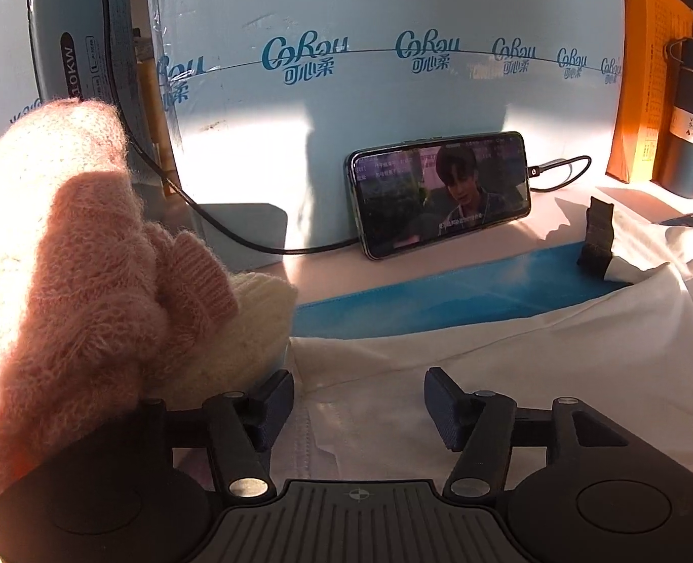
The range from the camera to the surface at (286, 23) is 7.1 inches.
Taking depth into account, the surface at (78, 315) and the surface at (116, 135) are 2.7 inches apart.
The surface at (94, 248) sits 3.0 inches from the camera.
